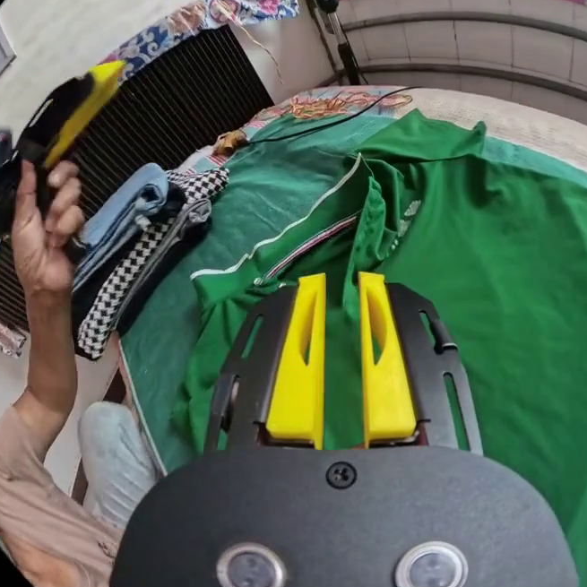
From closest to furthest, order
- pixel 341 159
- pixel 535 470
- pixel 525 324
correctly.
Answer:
pixel 535 470
pixel 525 324
pixel 341 159

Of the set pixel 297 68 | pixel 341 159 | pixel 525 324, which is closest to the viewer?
pixel 525 324

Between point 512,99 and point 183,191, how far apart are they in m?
1.494

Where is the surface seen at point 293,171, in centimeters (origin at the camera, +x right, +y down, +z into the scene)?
(-1.0, -34.0, 66.6)

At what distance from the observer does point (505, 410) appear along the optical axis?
0.206 m

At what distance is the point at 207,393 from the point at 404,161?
56.9 centimetres

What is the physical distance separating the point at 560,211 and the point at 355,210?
368mm

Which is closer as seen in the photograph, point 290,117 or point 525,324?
point 525,324

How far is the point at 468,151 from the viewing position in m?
0.367

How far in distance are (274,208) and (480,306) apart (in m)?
0.501

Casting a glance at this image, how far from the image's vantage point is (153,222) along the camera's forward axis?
1.994 ft

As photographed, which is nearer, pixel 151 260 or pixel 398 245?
pixel 398 245

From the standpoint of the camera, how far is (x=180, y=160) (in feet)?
3.367

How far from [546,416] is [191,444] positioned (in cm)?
55.1

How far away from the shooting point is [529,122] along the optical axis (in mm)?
350

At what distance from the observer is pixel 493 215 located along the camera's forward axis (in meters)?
0.314

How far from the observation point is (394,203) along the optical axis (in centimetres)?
39.0

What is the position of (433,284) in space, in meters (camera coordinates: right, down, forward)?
(0.193, -0.012, 0.314)

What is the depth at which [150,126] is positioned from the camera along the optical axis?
0.862 m

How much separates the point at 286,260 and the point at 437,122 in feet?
1.608

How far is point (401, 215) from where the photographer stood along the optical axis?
396 mm

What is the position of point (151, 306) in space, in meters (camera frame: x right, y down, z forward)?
(-0.405, 0.039, 0.673)

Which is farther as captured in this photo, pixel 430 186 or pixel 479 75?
pixel 479 75
